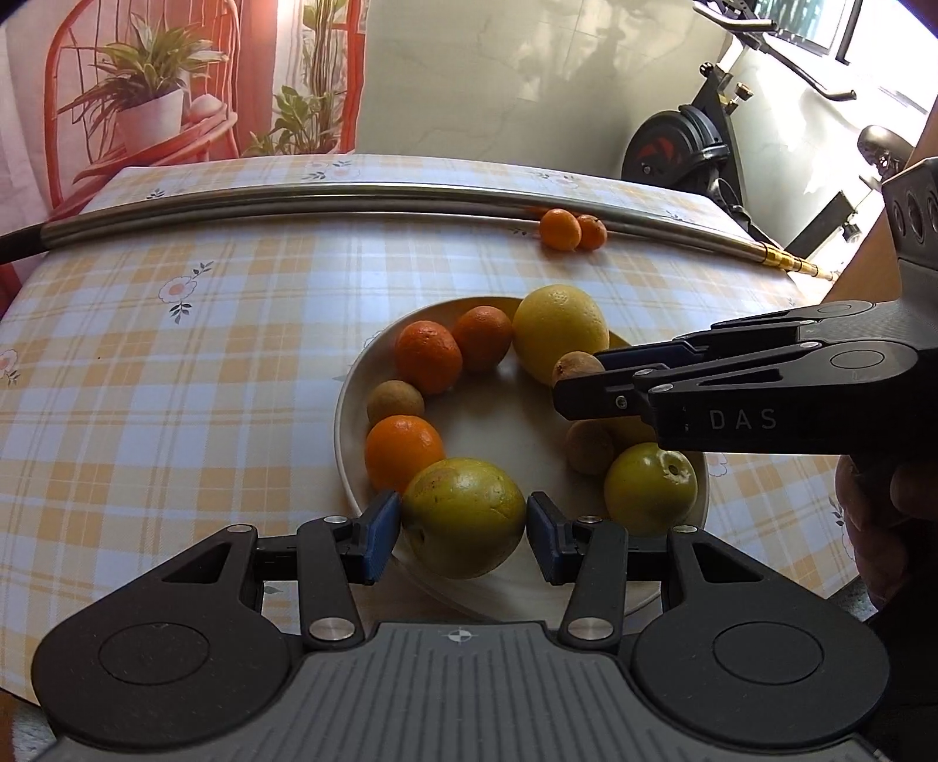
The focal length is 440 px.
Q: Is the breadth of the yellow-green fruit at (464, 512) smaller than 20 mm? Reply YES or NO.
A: NO
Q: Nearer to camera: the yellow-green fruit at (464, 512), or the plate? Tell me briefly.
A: Should be the yellow-green fruit.
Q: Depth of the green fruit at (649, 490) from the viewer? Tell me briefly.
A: 184 mm.
